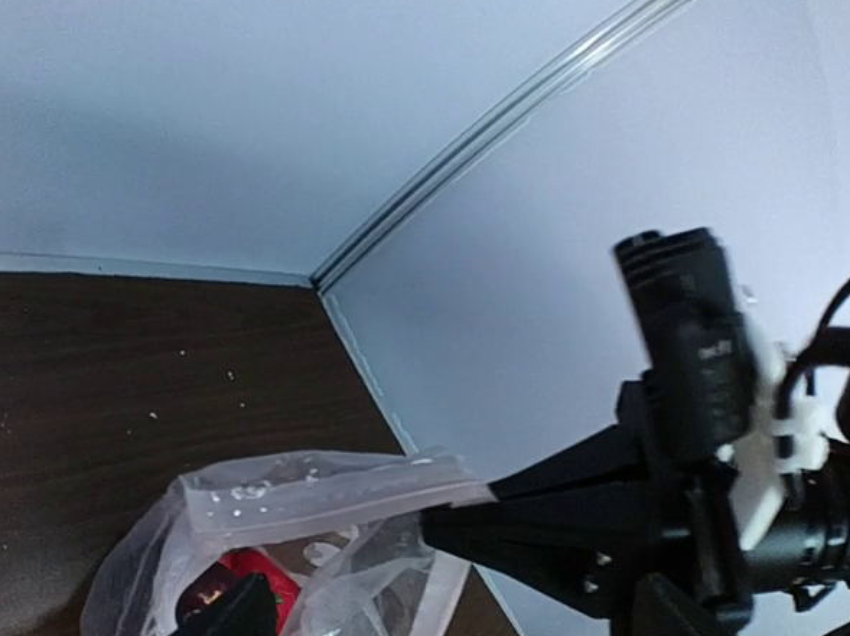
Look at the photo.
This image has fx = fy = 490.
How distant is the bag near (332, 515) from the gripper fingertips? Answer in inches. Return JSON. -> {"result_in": 2.4}
